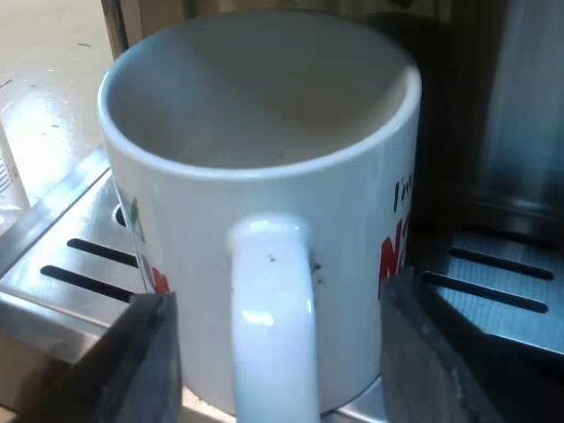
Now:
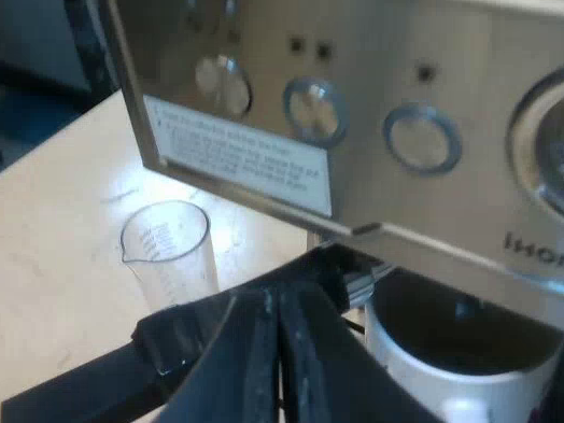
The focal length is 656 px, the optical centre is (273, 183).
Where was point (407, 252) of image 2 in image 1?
out of view
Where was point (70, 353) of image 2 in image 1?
out of view
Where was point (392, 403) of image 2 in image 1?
on the gripper
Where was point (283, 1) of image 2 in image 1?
out of view
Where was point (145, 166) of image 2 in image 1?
out of view
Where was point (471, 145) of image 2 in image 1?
out of view
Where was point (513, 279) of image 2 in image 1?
out of view
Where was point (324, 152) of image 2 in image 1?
out of view
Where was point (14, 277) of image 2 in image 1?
out of view
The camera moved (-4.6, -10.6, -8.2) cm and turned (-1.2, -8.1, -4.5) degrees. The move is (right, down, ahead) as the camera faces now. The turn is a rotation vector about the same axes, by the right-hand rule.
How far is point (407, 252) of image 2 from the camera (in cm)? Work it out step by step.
Same point in image 1: out of view, so can't triangulate
Estimated depth ≈ 18.9 cm
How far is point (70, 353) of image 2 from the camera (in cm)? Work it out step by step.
Same point in image 1: out of view, so can't triangulate
Estimated depth ≈ 46.2 cm
